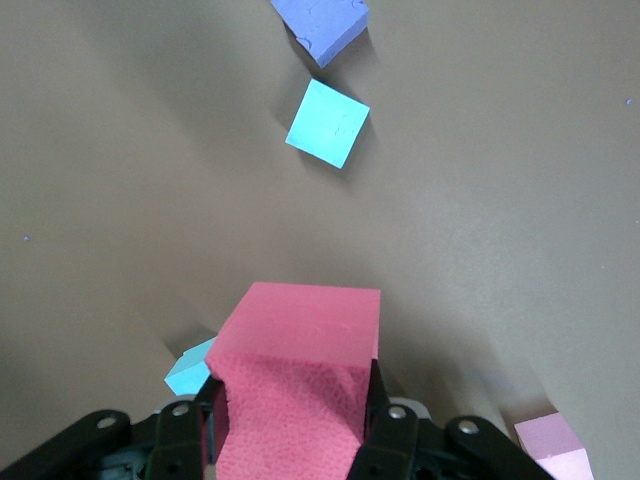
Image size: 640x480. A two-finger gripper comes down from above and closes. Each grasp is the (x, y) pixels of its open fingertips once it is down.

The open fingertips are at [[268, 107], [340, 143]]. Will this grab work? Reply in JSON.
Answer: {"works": false, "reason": "finger_hits_object"}

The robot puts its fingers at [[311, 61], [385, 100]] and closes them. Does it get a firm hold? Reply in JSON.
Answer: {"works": false, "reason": "slips"}

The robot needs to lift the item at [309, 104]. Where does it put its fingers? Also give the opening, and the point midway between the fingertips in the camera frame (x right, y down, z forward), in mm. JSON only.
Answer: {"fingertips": [[292, 106], [364, 142]], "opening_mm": 79, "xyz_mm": [6, -118, 383]}

